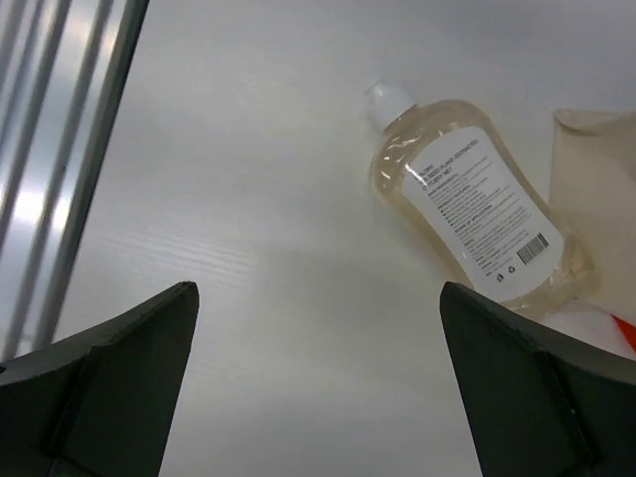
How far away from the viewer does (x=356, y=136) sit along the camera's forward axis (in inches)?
12.64

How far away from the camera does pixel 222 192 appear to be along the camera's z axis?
12.56 inches

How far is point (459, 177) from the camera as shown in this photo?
0.275m

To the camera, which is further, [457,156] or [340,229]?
[340,229]

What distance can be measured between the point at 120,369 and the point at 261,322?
0.735 feet

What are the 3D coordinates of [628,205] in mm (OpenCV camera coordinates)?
(198, -21, 270)

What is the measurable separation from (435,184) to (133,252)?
219mm

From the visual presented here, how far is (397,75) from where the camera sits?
32.2 cm

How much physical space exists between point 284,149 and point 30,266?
0.676ft

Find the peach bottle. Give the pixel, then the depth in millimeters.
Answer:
[470,208], 275 millimeters

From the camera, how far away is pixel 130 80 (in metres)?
0.320

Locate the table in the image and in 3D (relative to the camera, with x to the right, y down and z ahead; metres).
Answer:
(240,277), at (-0.057, 0.028, 0.318)

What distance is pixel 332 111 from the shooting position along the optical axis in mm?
321

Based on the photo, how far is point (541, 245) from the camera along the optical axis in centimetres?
27.6

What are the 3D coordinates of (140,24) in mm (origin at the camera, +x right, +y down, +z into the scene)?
(-134, -162, 324)

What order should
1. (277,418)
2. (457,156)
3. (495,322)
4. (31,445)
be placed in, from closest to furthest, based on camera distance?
(31,445), (495,322), (457,156), (277,418)

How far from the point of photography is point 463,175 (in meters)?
0.275

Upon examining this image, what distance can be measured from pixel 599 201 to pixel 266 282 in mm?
239

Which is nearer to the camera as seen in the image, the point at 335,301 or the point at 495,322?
the point at 495,322
